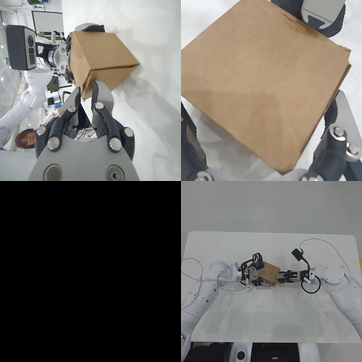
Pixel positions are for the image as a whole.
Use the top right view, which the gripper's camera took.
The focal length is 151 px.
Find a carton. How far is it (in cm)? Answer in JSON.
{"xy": [255, 85], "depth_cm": 8.6}
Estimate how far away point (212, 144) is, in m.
0.14
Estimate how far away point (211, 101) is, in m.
0.08
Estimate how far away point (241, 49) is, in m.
0.09
